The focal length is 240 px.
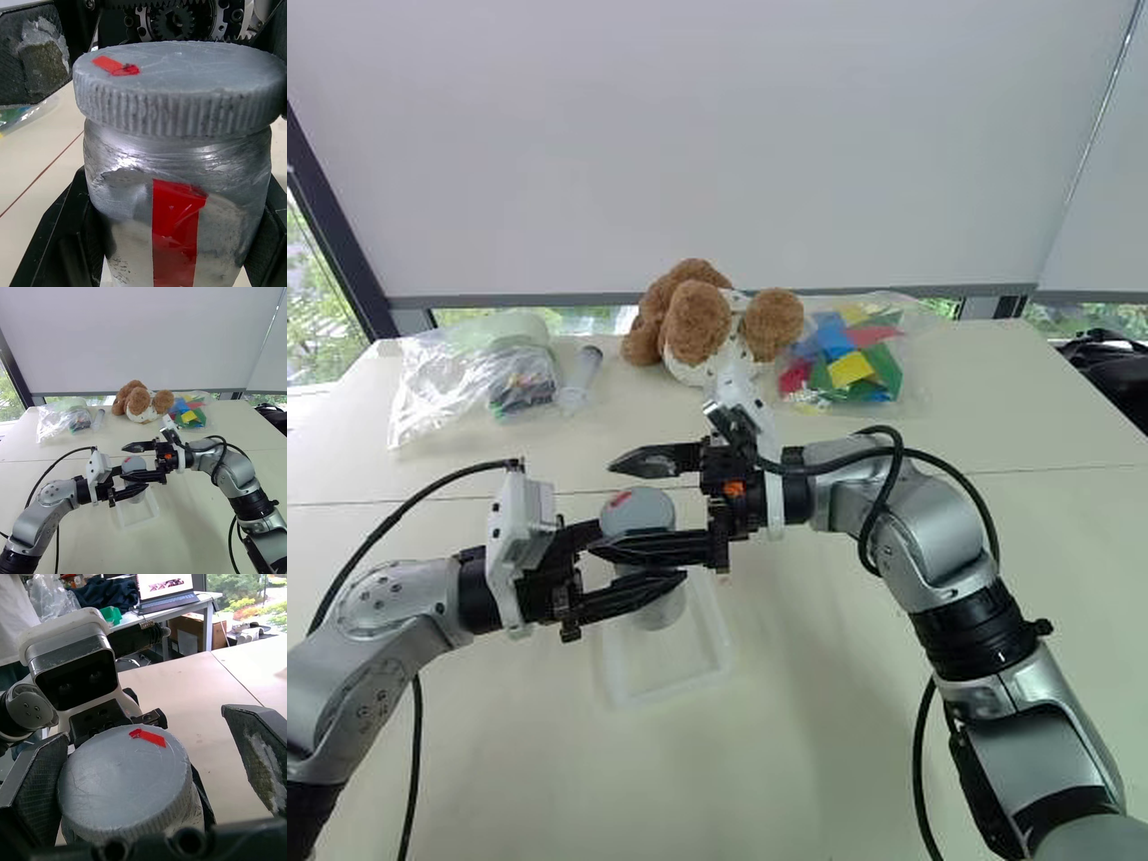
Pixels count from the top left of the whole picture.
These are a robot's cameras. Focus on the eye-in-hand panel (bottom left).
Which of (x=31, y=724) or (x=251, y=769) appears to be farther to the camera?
(x=31, y=724)

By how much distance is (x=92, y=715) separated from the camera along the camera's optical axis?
0.471ft

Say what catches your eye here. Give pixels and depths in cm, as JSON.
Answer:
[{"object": "lid", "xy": [124, 783], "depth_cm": 8.2}]

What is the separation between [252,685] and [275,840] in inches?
19.30

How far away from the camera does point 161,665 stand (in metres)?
0.64

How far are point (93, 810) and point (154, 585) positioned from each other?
1.28m

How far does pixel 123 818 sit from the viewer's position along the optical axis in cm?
7.1

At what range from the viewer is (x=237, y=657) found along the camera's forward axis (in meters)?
0.60

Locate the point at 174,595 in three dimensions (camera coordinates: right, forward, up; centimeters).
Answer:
(15.7, 119.1, 61.5)

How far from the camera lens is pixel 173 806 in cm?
7.2

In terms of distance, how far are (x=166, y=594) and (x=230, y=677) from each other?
82.4 centimetres

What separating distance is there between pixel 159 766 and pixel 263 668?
1.761 feet

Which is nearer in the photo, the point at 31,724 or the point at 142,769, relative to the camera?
the point at 142,769

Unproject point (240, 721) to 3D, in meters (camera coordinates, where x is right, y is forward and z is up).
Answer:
(0.035, 0.088, -0.001)

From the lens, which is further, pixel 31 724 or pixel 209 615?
pixel 209 615

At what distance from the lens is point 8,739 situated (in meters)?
0.27

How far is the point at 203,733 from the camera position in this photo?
39.3 centimetres

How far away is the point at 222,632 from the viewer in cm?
119.0
